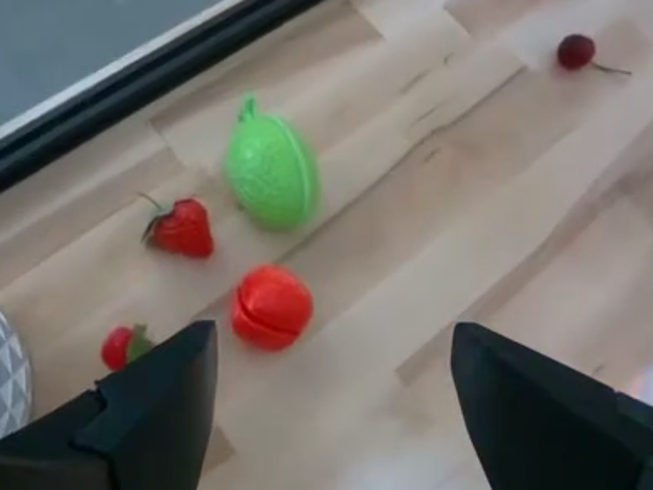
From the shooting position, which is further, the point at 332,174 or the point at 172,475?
the point at 332,174

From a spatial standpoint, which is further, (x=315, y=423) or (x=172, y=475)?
(x=315, y=423)

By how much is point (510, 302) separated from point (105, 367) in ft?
0.788

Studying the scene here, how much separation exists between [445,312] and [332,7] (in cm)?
23.1

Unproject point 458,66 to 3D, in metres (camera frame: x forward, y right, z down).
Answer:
(0.391, 0.092, -0.126)

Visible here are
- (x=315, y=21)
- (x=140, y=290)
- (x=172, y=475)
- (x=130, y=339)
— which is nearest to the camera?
(x=172, y=475)

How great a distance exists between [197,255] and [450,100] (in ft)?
0.666

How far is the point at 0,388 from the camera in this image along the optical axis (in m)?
0.237

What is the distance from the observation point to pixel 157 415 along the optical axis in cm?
6.9

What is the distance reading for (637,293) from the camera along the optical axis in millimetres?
351

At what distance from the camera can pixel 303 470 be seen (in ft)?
0.950

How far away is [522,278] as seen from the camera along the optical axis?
0.344 m

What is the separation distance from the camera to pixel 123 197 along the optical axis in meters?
0.326

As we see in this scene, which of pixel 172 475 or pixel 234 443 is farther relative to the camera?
pixel 234 443

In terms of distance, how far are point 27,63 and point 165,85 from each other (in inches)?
45.97

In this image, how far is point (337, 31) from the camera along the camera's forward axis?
0.388m

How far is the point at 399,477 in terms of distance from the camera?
0.970ft

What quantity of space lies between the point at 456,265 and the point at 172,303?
17.3 centimetres

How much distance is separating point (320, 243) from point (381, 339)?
2.66 inches

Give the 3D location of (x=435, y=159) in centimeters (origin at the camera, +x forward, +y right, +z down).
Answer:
(36.4, 7.0, -5.6)

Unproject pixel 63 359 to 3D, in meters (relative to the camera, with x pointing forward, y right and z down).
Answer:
(0.290, -0.146, 0.063)

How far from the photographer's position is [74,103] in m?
0.321

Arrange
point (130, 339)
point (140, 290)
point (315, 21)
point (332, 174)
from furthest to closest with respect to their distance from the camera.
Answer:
point (315, 21)
point (332, 174)
point (140, 290)
point (130, 339)
